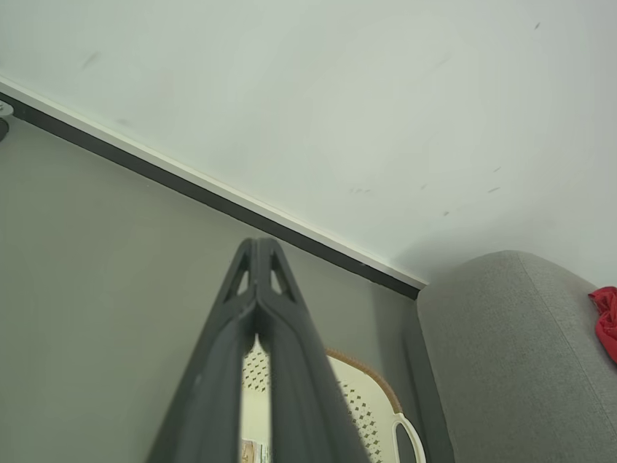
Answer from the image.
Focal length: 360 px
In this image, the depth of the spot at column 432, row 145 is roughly 675 millimeters.
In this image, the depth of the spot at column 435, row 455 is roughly 597 millimeters.
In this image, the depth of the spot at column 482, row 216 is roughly 781 millimeters.
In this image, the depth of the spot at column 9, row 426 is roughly 336 millimeters.
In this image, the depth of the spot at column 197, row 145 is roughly 655 millimeters.
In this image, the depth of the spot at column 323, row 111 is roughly 627 millimeters.
